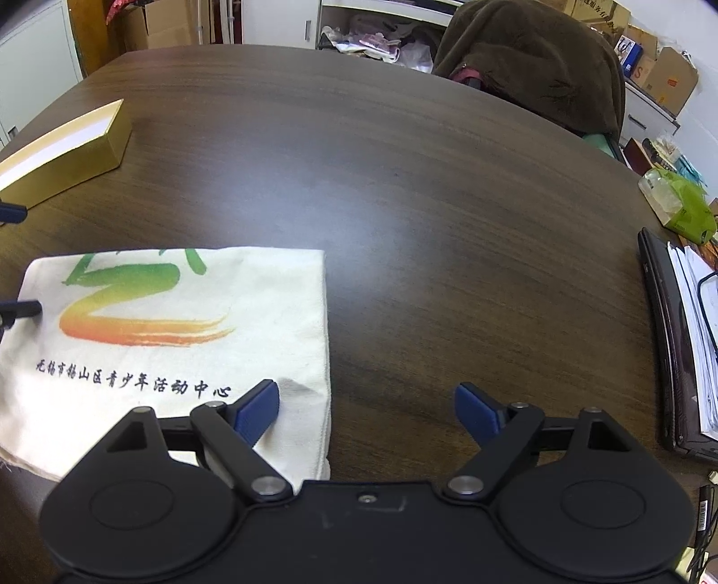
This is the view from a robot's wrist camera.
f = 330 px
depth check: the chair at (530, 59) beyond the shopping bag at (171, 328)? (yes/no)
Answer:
Yes.
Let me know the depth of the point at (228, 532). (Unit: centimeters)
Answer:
4.2 centimeters.
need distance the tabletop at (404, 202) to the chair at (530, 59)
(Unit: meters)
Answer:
0.900 meters.
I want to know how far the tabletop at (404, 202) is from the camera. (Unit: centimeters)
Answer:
25.2 centimeters.
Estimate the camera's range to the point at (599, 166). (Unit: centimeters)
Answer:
37.9 centimeters.
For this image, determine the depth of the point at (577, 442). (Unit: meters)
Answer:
0.064 meters.
